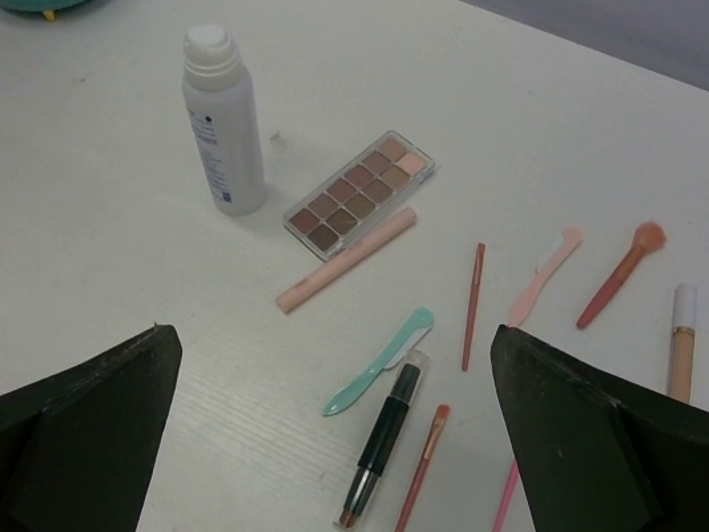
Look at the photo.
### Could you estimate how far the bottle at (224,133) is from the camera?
327 mm

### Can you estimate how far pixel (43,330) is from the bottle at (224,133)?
189 mm

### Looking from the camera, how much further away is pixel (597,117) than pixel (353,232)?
79 mm

